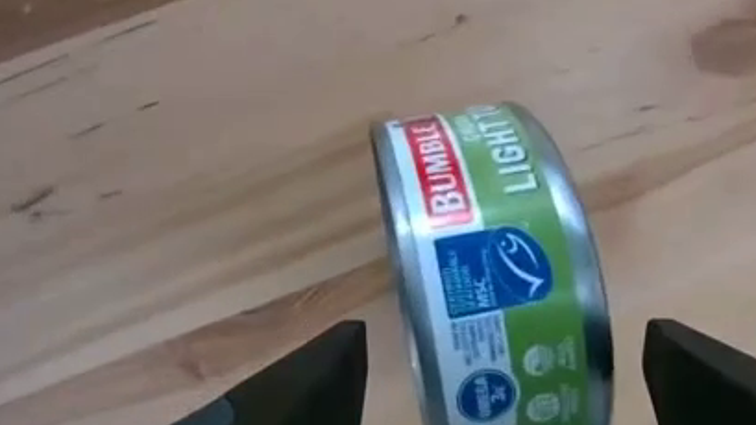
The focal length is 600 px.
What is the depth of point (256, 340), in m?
0.179
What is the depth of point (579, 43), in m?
0.178
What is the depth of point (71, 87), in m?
0.163
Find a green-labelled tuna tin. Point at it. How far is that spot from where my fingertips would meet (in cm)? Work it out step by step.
Where the fingertips would meet: at (514, 349), depth ≈ 11.0 cm
Green-labelled tuna tin: at (494, 255), depth ≈ 10.2 cm
Ahead = object depth − fingertip depth = 10.2 − 11.0 = -0.8 cm
Right of the fingertips ≈ -0.4 cm
Down from the fingertips ≈ -1.7 cm
Total distance = √(ahead² + right² + down²) = √((-0.8)² + (-0.4)² + (-1.7)²) = 1.9 cm
